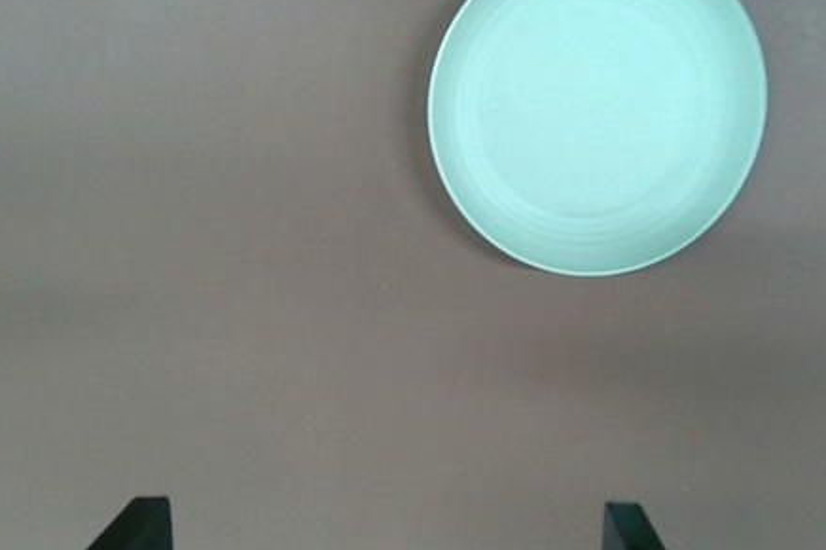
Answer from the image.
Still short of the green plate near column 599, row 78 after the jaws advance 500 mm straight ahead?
No
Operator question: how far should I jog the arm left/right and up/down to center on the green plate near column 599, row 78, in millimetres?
122 mm right and 138 mm up, then it's aligned.
